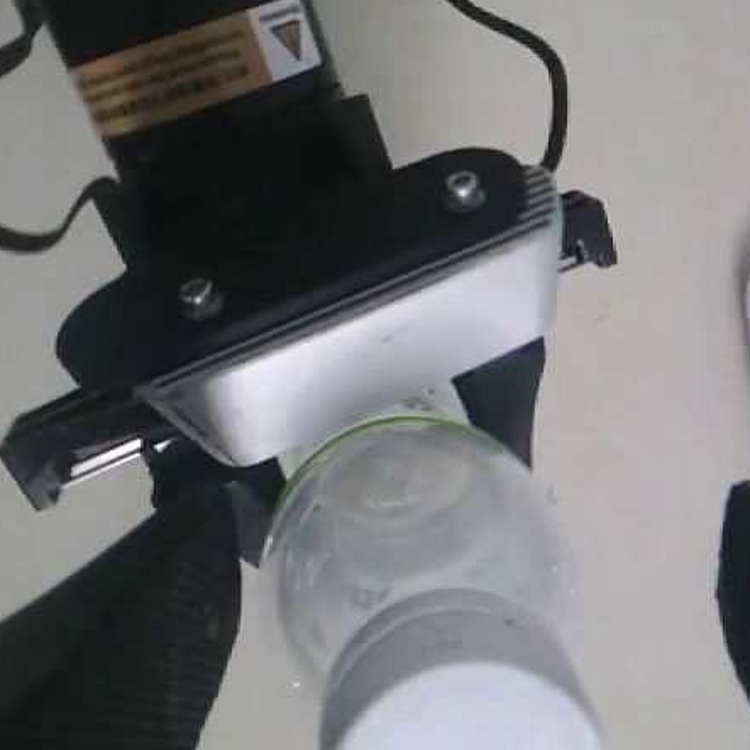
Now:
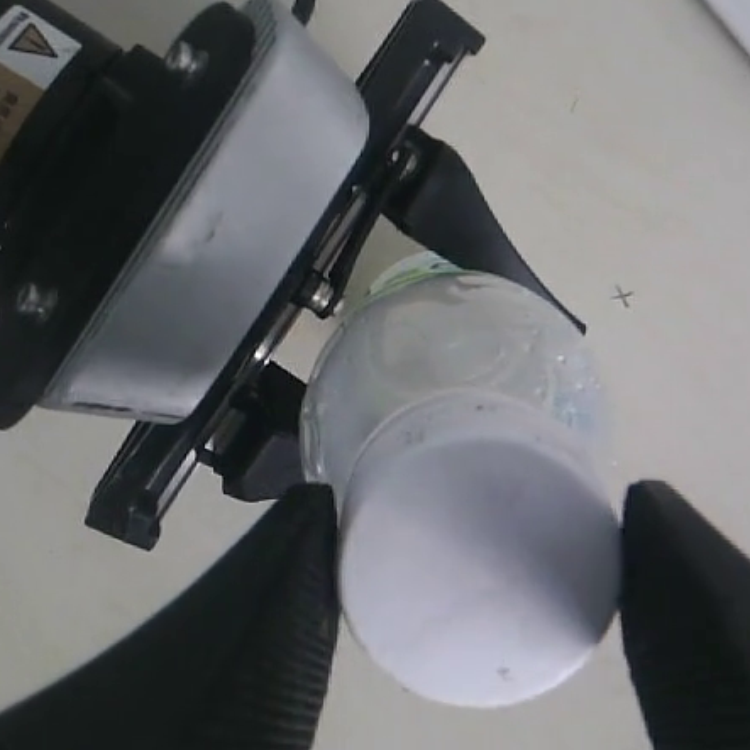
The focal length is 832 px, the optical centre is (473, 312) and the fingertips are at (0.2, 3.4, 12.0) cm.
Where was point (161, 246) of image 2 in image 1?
[349, 324]
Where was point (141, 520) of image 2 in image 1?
[49, 478]
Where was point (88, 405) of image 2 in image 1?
[181, 415]
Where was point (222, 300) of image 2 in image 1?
[353, 393]
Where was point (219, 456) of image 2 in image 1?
[161, 461]
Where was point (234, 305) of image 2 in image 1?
[357, 403]
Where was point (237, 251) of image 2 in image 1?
[397, 363]
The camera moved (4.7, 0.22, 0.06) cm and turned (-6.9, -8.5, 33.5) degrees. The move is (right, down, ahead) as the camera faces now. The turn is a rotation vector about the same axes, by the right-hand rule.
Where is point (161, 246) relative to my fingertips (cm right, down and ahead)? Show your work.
In image 1: (349, 324)
Lens distortion: small
Corrected for the turn = (349, 324) rotated by (6.9, 8.5, -33.5) degrees = (465, 260)
Disparity in x = 465 - 161 = 304 px
Pixels from centre = 465 - 473 = -8 px
Depth = (focal length × move right - pixels from centre × move ahead) / disparity = (832 × 4.7 - (-8) × 0.06) / 304 = (3910.4 - (-0.48)) / 304 = 3910.88 / 304 = 12.9 cm
Right of the camera = (x - centre x) × depth / focal length = (161 - 473) × 12.9 / 832 = -4.8 cm
Down from the camera = (y - centre y) × depth / focal length = (246 - 312) × 12.9 / 832 = -1.0 cm
From the fingertips = (right, down, depth) - fingertips = (-4.8, -1.0, 12.9) - (0.2, 3.4, 12.0) = (-5.0, -4.4, 0.9) cm
Would closing now pinch that exact spot? no
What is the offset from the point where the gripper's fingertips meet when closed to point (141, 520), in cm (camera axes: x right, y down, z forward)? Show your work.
In image 1: (49, 478)
Lens distortion: small
Corrected for the turn = (49, 478) rotated by (6.9, 8.5, -33.5) degrees = (317, 531)
Disparity in x = 317 - 141 = 176 px
Pixels from centre = 317 - 473 = -156 px
Depth = (focal length × move right - pixels from centre × move ahead) / disparity = (832 × 4.7 - (-156) × 0.06) / 176 = (3910.4 - (-9.36)) / 176 = 3919.76 / 176 = 22.3 cm
Right of the camera = (x - centre x) × depth / focal length = (141 - 473) × 22.3 / 832 = -8.9 cm
Down from the camera = (y - centre y) × depth / focal length = (520 - 312) × 22.3 / 832 = 5.6 cm
From the fingertips = (right, down, depth) - fingertips = (-8.9, 5.6, 22.3) - (0.2, 3.4, 12.0) = (-9.1, 2.2, 10.3) cm
Would closing now pinch that exact spot? no
